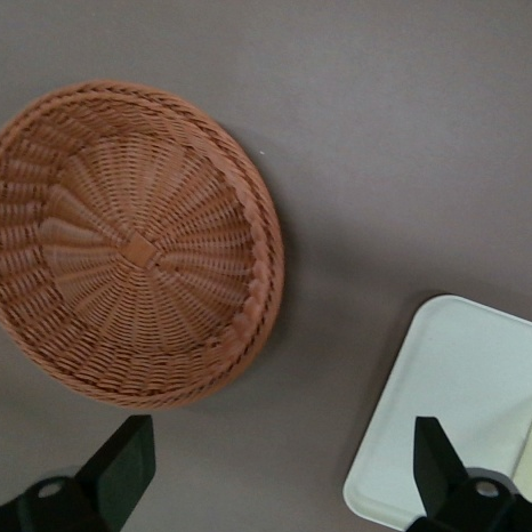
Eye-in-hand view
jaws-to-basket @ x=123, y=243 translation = left 17.9 cm; up 4.2 cm; forward 28.1 cm
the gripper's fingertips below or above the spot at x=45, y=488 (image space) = above
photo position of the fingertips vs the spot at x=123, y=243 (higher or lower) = lower
